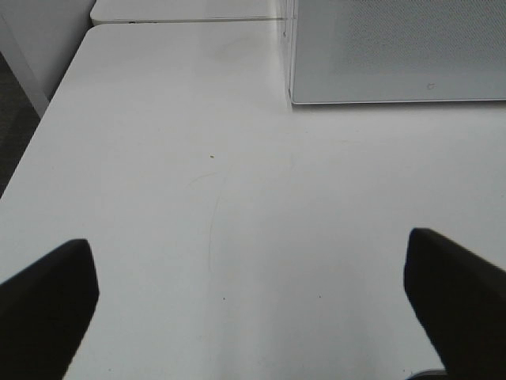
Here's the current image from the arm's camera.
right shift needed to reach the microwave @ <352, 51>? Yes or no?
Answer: Yes.
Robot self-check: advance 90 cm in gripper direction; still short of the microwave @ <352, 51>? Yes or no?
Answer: No.
